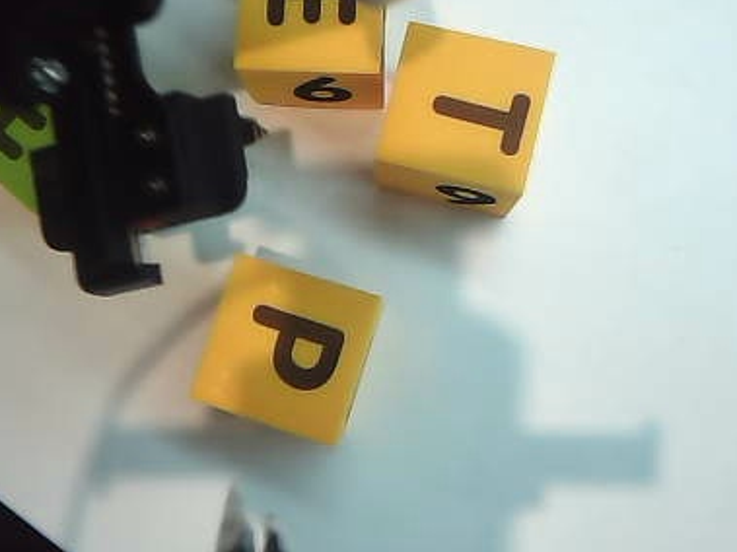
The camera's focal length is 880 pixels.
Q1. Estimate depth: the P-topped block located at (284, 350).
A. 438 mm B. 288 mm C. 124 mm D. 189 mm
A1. B

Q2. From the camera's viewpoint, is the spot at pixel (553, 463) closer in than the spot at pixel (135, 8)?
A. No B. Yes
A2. A

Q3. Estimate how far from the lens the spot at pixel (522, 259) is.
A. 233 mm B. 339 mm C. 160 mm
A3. B

